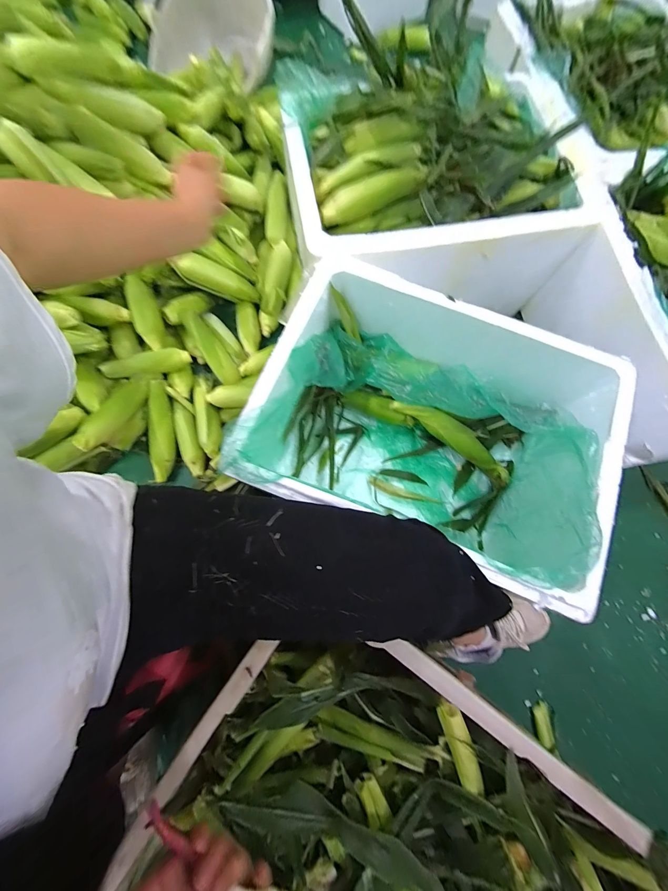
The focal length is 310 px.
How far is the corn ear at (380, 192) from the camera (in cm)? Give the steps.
Endpoints: (321, 217), (427, 171)
True size ≈ 23.2 cm
Apparent size = sqrt((427 - 321)^2 + (217 - 171)^2) = 116 px
Distance from the camera = focal length * true size / apparent size = 310 * 23.2 / 116 = 62.0 cm
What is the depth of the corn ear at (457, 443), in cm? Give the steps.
Endpoints: (395, 400), (508, 481)
True size ≈ 33.2 cm
Apparent size = sqrt((508 - 395)^2 + (481 - 400)^2) = 139 px
Distance from the camera = focal length * true size / apparent size = 310 * 33.2 / 139 = 74.0 cm
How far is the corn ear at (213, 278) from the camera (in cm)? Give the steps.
Endpoints: (171, 261), (259, 301)
True size ≈ 25.0 cm
Apparent size = sqrt((259 - 171)^2 + (301 - 261)^2) = 97 px
Distance from the camera = focal length * true size / apparent size = 310 * 25.0 / 97 = 79.9 cm
